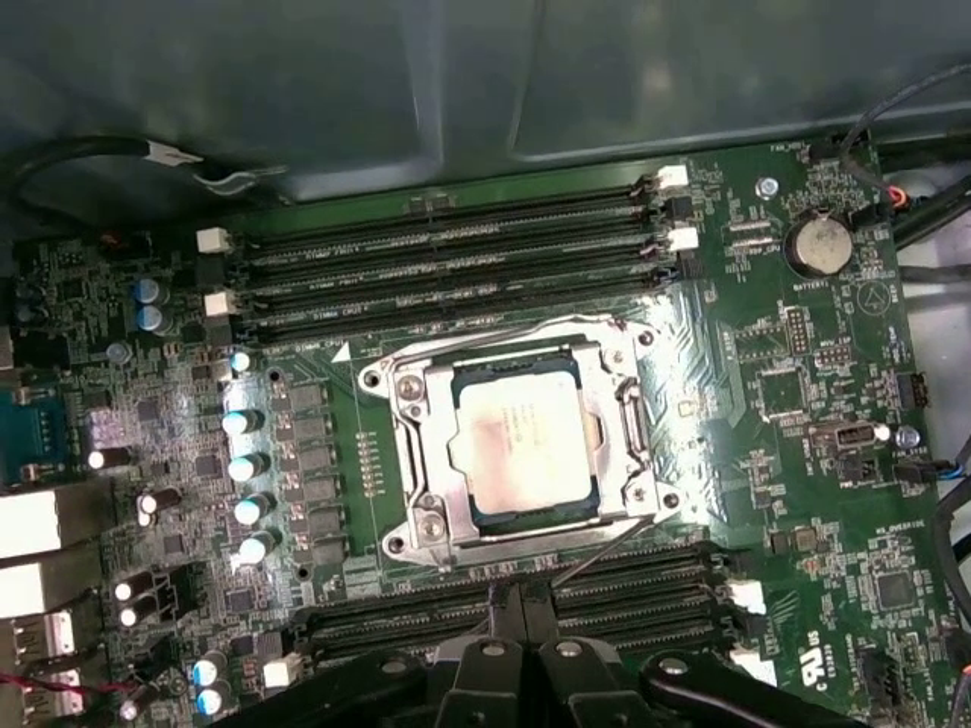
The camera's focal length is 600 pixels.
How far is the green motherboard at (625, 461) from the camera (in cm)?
20.8
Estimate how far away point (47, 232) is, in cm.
19.4
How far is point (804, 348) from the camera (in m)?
0.212
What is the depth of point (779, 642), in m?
0.207
